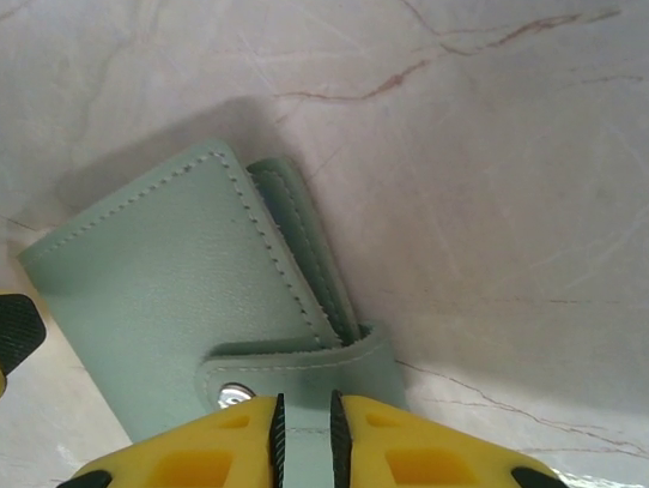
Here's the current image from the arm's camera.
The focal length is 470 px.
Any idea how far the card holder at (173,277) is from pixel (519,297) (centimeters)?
7.1
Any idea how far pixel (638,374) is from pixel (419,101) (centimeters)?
6.5
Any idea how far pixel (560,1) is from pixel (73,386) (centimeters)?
17.4
